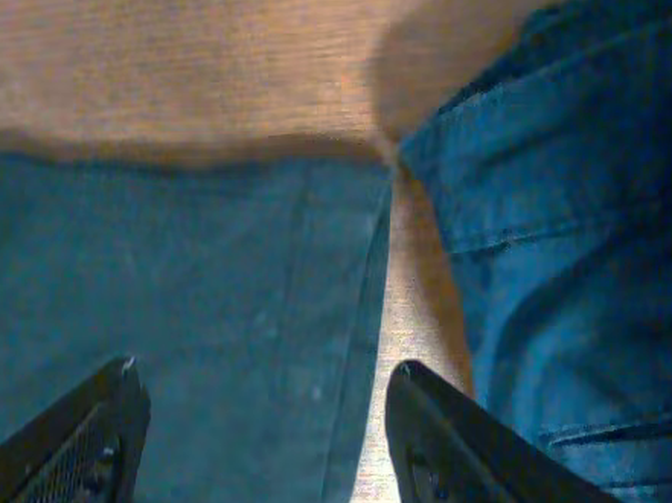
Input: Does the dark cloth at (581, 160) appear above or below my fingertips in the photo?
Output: Above.
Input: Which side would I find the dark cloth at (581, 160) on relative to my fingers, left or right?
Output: Right.
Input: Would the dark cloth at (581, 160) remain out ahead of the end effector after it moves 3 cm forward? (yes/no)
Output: Yes.
